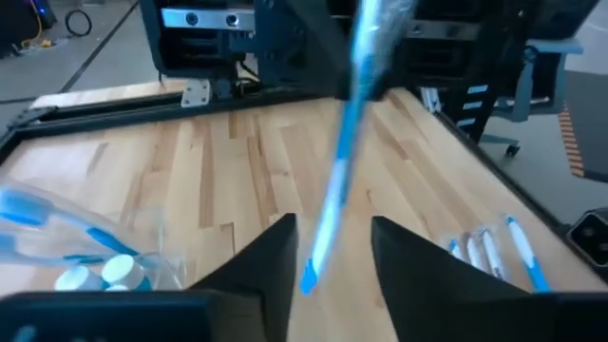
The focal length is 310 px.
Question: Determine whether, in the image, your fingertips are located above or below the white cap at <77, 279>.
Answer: Above.

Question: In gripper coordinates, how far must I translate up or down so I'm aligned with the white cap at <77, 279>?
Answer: Down 0.092 m.

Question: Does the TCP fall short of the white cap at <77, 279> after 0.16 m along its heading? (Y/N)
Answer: N.

